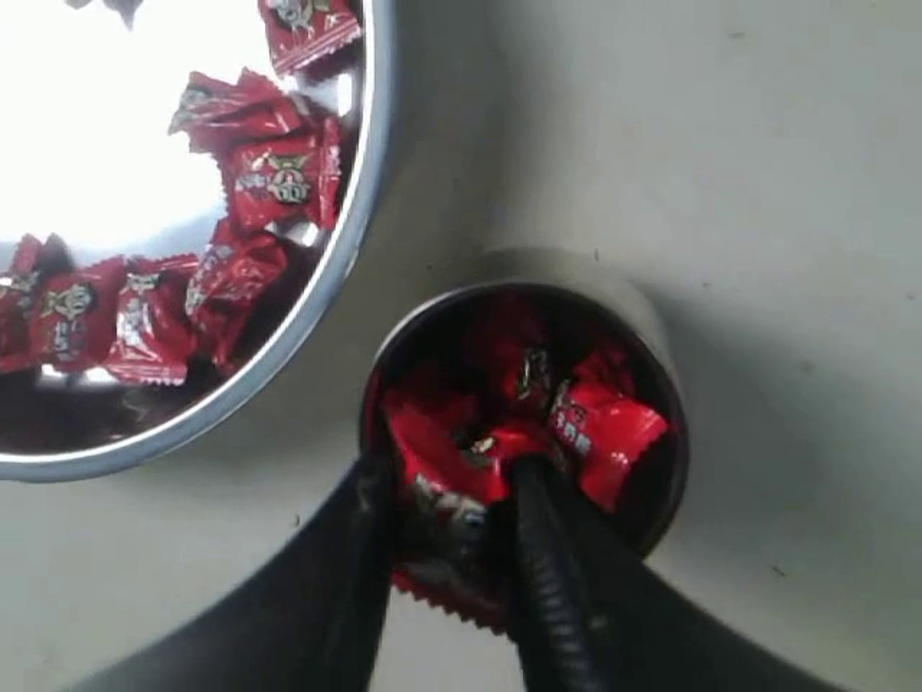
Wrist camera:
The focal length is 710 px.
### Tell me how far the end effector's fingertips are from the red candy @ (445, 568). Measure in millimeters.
16 millimeters.

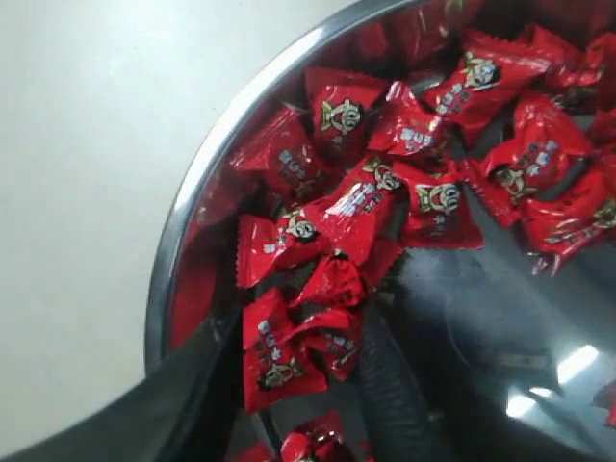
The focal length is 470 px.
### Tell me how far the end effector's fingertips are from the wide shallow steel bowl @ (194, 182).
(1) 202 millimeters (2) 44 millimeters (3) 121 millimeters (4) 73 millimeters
4

